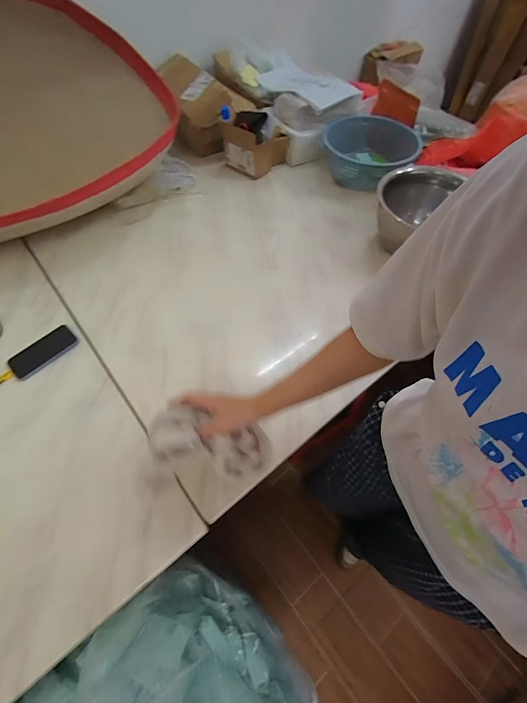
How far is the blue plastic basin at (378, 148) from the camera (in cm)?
108.6
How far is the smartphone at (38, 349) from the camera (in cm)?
70.7
